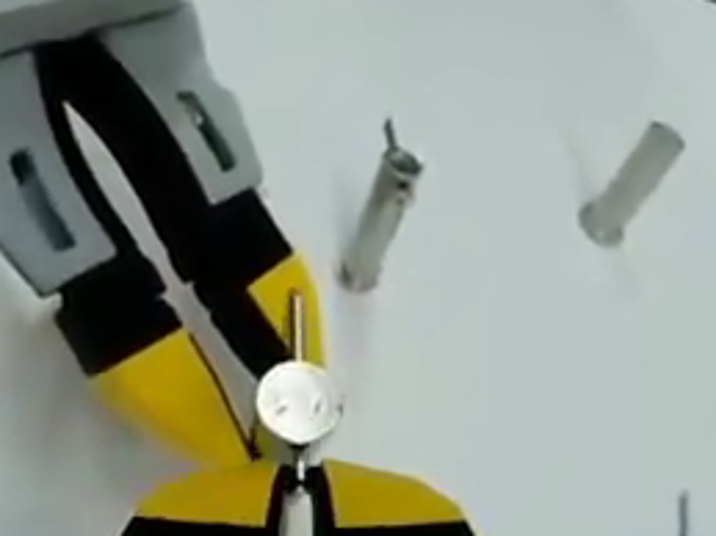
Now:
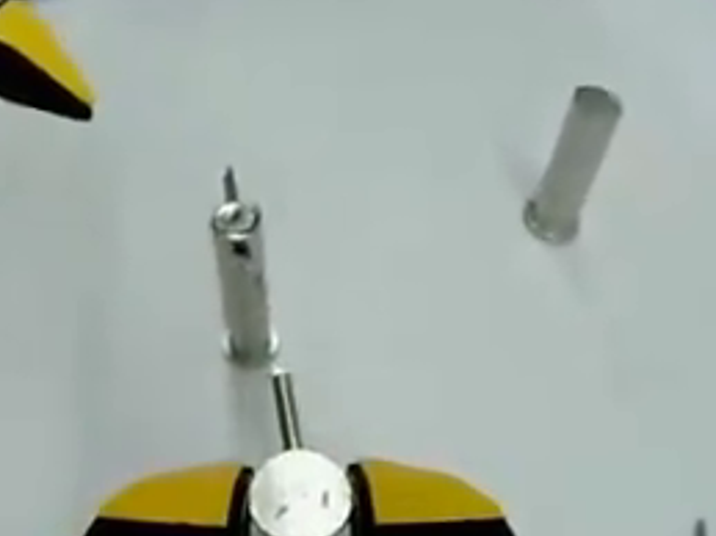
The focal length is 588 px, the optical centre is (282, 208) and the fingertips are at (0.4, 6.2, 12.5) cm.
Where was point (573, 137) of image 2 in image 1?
[638, 162]
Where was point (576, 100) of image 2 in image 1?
[649, 132]
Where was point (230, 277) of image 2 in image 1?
[382, 210]
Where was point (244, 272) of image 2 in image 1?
[398, 207]
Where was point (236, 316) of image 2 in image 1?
[362, 243]
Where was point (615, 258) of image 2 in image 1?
[649, 271]
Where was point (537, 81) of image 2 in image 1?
[606, 105]
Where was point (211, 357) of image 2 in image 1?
[319, 277]
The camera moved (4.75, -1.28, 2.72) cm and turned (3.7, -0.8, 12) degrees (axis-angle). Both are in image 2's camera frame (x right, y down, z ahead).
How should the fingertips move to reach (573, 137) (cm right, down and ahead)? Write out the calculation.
In image 1: (638, 162)
Lens distortion: too large to triangulate
Depth ≈ 19.4 cm
Right of the camera ≈ 10.5 cm
Down from the camera ≈ -2.6 cm
Offset = (right, down, depth) - fingertips = (10.5, -2.6, 19.4) - (0.4, 6.2, 12.5) = (10.1, -8.8, 6.9) cm
If I closed now, would that point be between the fingertips? no
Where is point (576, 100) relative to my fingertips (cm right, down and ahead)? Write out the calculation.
In image 1: (649, 132)
Lens distortion: too large to triangulate
Depth ≈ 18.9 cm
Right of the camera ≈ 10.5 cm
Down from the camera ≈ -3.8 cm
Offset = (right, down, depth) - fingertips = (10.5, -3.8, 18.9) - (0.4, 6.2, 12.5) = (10.1, -10.0, 6.4) cm
If I closed now, would that point be between the fingertips? no
